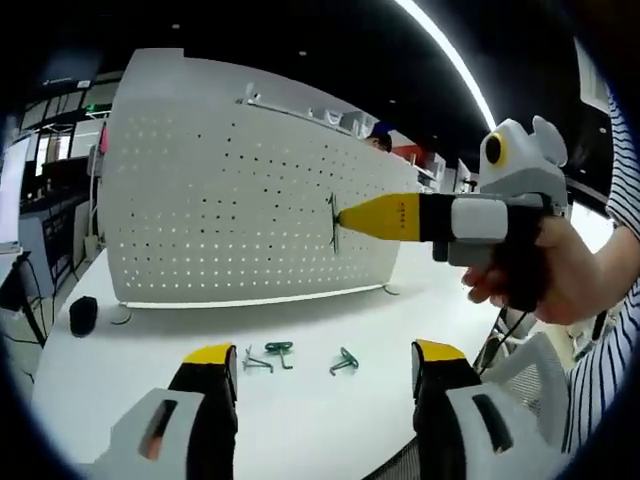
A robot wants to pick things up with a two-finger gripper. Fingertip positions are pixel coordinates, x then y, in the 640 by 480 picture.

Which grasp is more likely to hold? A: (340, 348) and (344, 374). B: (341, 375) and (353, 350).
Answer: B

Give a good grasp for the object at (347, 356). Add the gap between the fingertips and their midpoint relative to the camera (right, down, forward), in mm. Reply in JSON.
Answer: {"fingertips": [[325, 360], [367, 363]], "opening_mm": 70, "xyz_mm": [41, 186, 302]}

